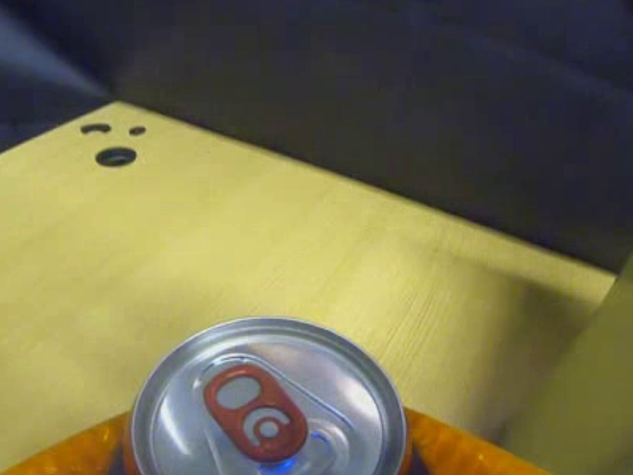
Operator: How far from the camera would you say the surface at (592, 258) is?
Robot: Somewhere near 20.2 in.
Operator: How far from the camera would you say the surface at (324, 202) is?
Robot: Somewhere near 22.8 in.
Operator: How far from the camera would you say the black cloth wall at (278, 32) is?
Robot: Somewhere near 19.0 in.
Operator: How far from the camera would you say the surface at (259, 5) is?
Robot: Somewhere near 18.1 in.
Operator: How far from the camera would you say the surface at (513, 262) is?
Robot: Somewhere near 20.4 in.
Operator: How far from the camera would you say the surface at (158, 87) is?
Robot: Somewhere near 25.2 in.
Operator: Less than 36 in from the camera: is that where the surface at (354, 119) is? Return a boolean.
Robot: true
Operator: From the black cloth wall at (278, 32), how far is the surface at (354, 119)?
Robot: Approximately 5.2 in.
